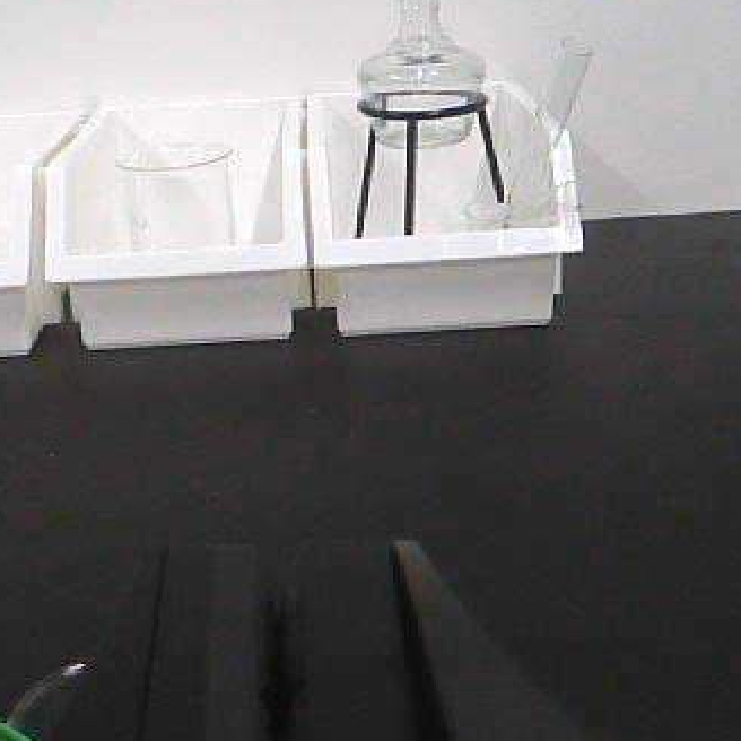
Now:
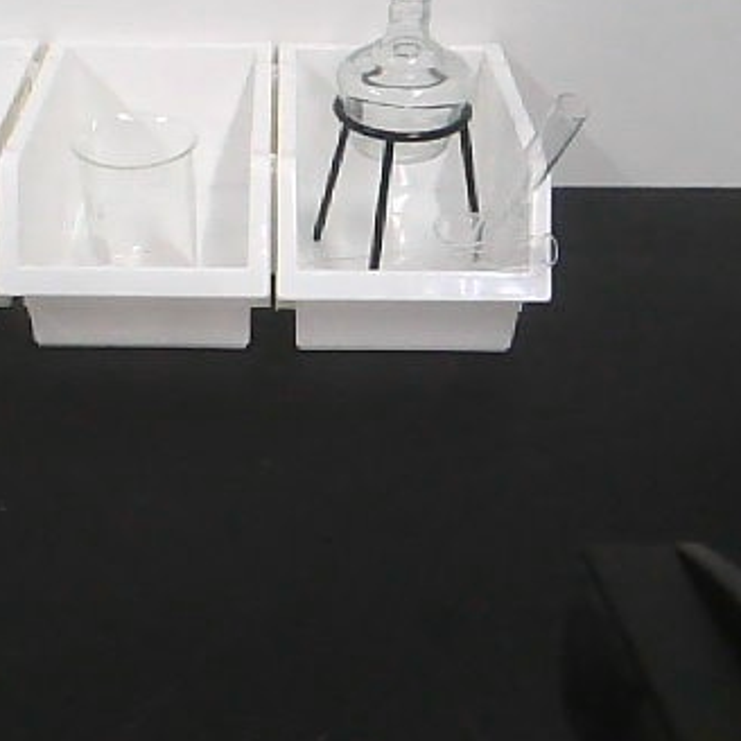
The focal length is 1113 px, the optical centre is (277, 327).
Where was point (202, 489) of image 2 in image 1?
[248, 430]
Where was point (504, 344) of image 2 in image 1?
[546, 316]
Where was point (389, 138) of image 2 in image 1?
[411, 118]
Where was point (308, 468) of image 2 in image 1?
[354, 410]
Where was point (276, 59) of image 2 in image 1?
[305, 106]
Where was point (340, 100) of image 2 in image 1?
[364, 101]
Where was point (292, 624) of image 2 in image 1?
[344, 515]
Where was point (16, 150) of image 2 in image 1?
[64, 160]
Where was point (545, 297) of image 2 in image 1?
[579, 246]
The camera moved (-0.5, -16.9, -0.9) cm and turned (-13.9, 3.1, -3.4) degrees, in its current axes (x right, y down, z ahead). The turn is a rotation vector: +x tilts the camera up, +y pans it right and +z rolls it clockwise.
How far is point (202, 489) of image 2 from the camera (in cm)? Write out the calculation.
In image 1: (248, 430)
Lens distortion: small
Without the rotation = (248, 430) rotated by (13.9, -3.1, 3.4) degrees = (189, 155)
Shift in y = 155 - 489 = -334 px
Pixels from centre = 155 - 327 = -172 px
Depth = (focal length * move down - pixels from centre * move ahead) / shift = (1113 * (-16.9) - (-172) * (-0.9)) / (-334) = (-18809.7 - 154.8) / (-334) = -18964.5 / (-334) = 56.8 cm
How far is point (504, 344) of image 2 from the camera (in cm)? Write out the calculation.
In image 1: (546, 316)
Lens distortion: small
Without the rotation = (546, 316) rotated by (13.9, -3.1, 3.4) degrees = (498, 57)
Shift in y = 57 - 344 = -287 px
Pixels from centre = 57 - 327 = -270 px
Depth = (focal length * move down - pixels from centre * move ahead) / shift = (1113 * (-16.9) - (-270) * (-0.9)) / (-287) = (-18809.7 - 243) / (-287) = -19052.7 / (-287) = 66.4 cm
